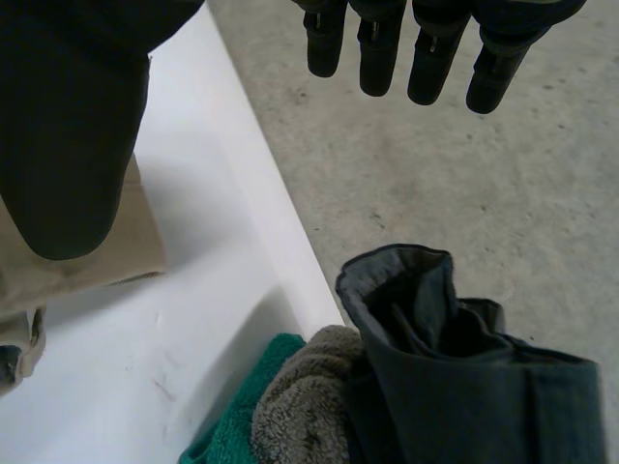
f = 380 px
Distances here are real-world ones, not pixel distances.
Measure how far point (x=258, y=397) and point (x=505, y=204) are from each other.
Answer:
~0.435 m
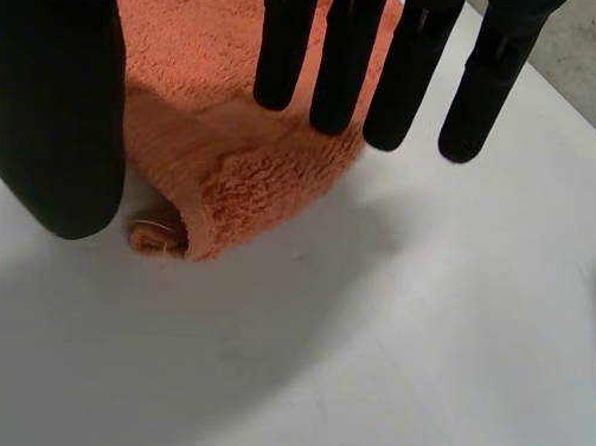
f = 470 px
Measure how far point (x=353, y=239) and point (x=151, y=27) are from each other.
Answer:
~0.115 m
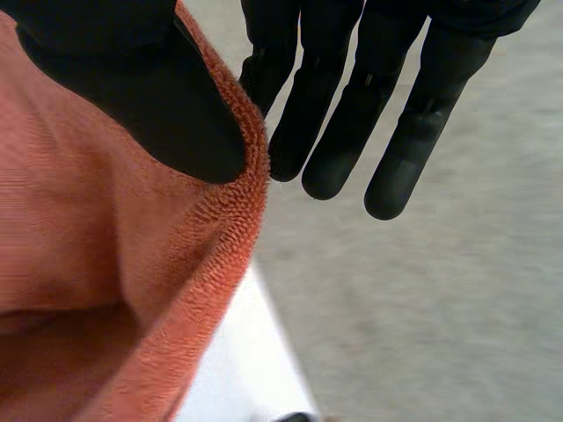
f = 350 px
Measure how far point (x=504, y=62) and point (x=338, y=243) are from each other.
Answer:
~0.408 m
